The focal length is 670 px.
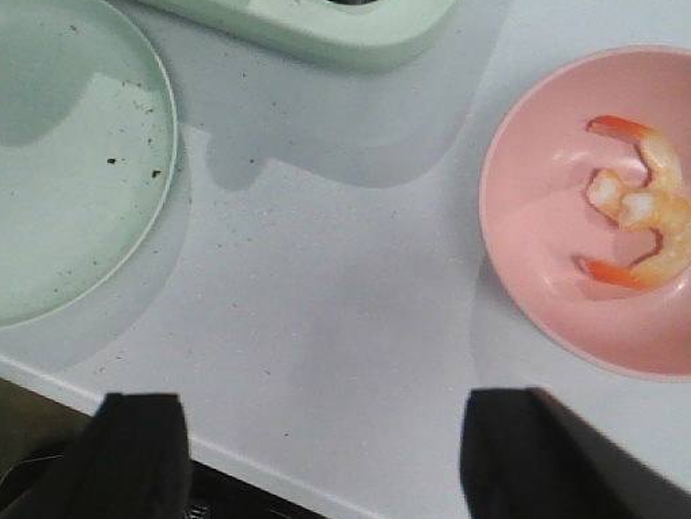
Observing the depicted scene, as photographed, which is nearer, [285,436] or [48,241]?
[285,436]

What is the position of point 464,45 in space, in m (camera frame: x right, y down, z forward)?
(0.062, -0.111, 0.354)

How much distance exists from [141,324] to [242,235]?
0.215ft

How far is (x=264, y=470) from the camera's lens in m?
0.307

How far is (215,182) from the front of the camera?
33.9cm

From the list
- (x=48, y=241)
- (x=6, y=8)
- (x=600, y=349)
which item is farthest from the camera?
(x=6, y=8)

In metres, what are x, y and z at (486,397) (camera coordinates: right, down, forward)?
(0.023, 0.022, 0.109)

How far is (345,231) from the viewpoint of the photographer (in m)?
0.332

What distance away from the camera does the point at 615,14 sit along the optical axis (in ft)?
1.168

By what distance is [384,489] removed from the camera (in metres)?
0.304

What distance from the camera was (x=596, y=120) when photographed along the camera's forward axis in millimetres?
314

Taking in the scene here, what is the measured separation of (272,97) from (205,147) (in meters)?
0.044

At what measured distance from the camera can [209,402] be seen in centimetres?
31.4

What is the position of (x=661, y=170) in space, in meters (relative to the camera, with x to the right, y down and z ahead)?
(0.144, -0.041, 0.317)

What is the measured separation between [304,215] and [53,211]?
128mm

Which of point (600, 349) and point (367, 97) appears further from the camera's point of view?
point (367, 97)

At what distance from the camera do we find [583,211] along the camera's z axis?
323 mm

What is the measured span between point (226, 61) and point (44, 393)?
192 millimetres

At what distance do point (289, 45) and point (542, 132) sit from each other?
4.79 inches

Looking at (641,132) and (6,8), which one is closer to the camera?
(641,132)

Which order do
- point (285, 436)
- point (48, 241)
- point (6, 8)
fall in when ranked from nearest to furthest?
point (285, 436) < point (48, 241) < point (6, 8)

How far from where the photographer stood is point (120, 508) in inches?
3.25

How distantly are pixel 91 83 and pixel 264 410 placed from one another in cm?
19.4
